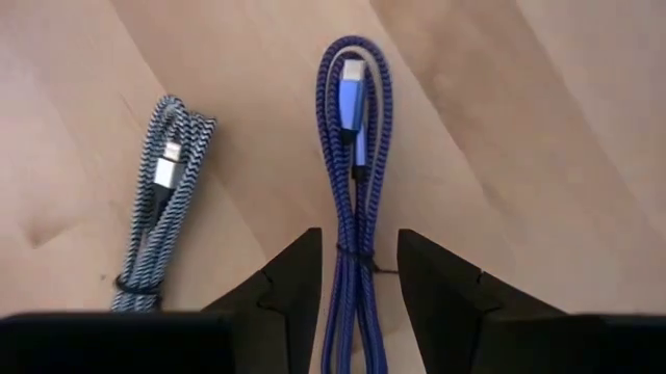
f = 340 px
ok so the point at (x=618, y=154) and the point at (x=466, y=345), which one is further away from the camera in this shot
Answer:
the point at (x=618, y=154)
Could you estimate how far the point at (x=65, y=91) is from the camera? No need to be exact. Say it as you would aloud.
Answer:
fifteen centimetres
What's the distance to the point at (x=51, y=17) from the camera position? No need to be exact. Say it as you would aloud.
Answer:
fifteen centimetres
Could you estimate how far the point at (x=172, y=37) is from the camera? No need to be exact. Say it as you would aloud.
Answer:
fourteen centimetres
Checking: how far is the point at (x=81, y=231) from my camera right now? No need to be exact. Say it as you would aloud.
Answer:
fifteen centimetres
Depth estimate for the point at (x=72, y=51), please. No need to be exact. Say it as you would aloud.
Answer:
fifteen centimetres
